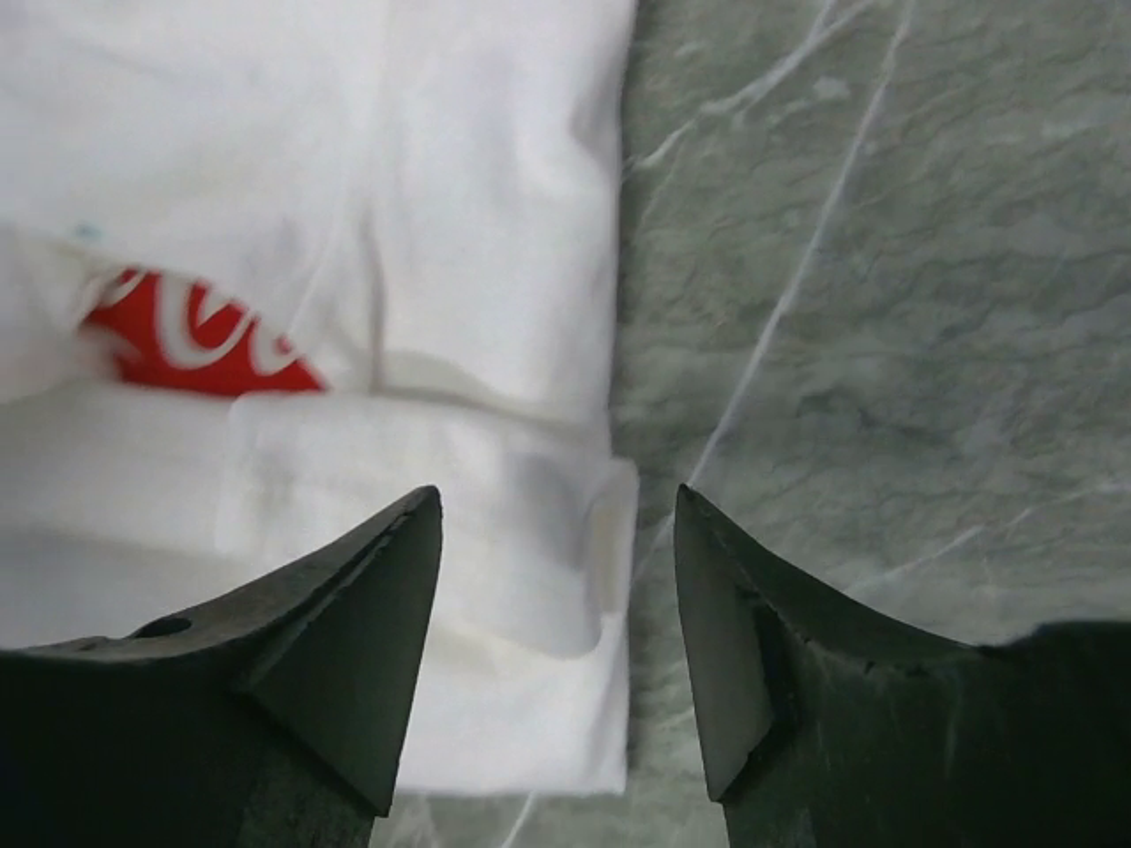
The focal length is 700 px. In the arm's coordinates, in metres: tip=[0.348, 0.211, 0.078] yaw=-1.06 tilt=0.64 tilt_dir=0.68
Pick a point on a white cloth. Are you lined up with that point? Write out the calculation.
White cloth: at (386, 175)
Where the gripper would land if lowered straight down: (582, 448)
Error right in the picture ≈ -0.058 m
Error up in the picture ≈ 0.074 m
Picture right, in the arm's axes = (cos(yaw), sin(yaw)) = (cos(-1.06), sin(-1.06)) = (0.489, -0.872)
Picture up, in the arm's axes = (-sin(yaw), cos(yaw)) = (0.872, 0.489)
Move = error right × picture right + error up × picture up = -0.058 × (0.489, -0.872) + 0.074 × (0.872, 0.489) = (0.036, 0.087) m
Target = tip + move = (0.348, 0.211) + (0.036, 0.087) = (0.384, 0.298) m
Distance to move = √(0.036² + 0.087²) = 0.094 m
Lined up (within 0.02 m)? 0.094 ≥ 0.02, so no
